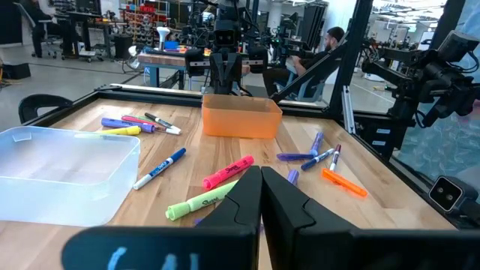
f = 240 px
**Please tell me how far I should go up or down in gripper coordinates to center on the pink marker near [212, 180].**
Down 13.6 cm.

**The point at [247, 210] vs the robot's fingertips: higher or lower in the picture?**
Lower.

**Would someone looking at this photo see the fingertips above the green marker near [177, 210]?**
Yes.

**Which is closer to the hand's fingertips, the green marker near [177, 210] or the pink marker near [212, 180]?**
The green marker.

